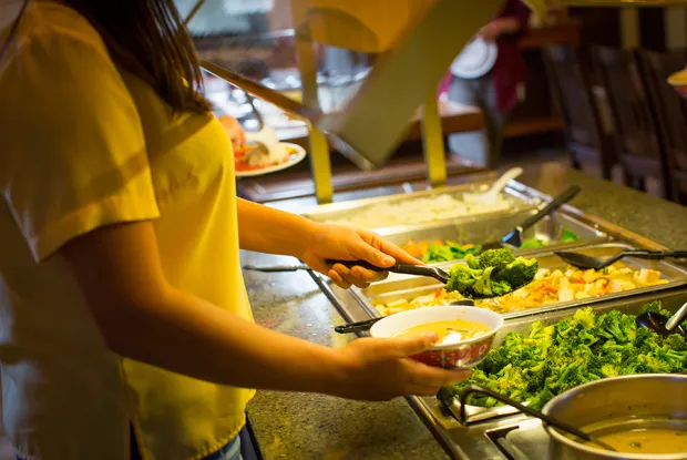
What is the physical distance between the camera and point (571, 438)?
115 centimetres

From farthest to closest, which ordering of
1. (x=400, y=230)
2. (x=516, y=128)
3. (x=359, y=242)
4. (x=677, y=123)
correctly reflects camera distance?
(x=516, y=128) > (x=677, y=123) > (x=400, y=230) > (x=359, y=242)

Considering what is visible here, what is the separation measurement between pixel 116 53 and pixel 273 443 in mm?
681

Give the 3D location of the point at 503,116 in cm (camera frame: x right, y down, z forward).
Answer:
(136, -96, 669)

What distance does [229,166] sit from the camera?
1175mm

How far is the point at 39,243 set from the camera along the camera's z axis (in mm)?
950

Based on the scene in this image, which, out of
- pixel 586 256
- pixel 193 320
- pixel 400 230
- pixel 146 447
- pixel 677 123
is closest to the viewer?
pixel 193 320

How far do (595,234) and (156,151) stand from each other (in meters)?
1.56

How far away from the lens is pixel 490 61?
641cm

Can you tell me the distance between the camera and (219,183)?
115cm

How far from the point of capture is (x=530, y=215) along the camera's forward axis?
101 inches

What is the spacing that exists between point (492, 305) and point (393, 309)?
25 centimetres

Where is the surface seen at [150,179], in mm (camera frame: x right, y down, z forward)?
(-251, -66, 1017)

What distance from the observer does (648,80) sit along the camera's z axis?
3.93m

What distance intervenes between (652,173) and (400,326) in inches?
126

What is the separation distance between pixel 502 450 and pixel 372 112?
623 mm

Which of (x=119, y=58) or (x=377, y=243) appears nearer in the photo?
(x=119, y=58)

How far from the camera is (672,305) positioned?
1.73 meters

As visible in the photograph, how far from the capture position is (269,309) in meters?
1.96

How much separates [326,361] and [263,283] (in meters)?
1.13

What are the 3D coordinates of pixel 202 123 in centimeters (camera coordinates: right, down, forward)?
(-20, -15, 113)

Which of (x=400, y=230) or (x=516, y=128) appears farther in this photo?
(x=516, y=128)
